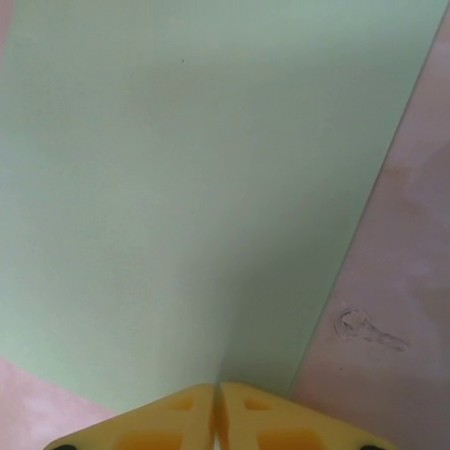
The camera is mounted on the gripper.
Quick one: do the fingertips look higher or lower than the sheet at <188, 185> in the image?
lower
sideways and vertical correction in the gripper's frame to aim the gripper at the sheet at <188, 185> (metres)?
left 0.007, up 0.047
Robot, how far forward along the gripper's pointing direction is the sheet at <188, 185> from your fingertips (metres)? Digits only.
0.017
